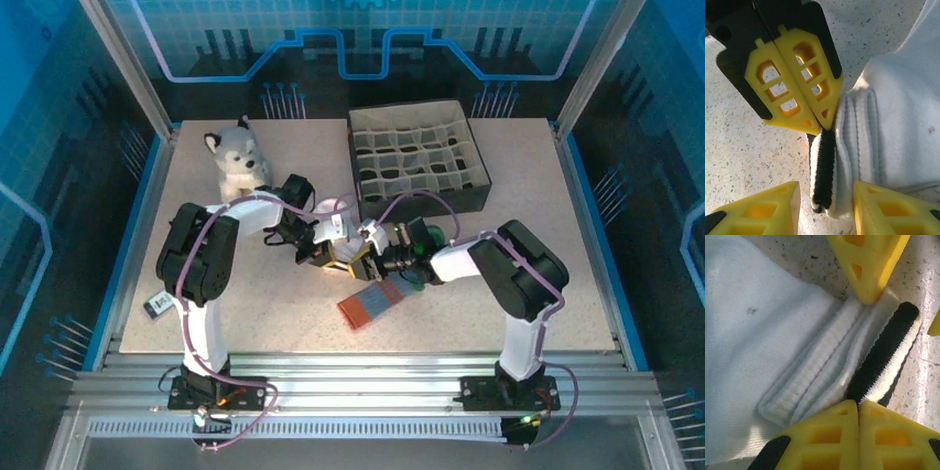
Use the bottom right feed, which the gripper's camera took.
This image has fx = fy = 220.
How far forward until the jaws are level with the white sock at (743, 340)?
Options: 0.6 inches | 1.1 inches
0.6 inches
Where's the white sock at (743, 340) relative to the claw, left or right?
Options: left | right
left
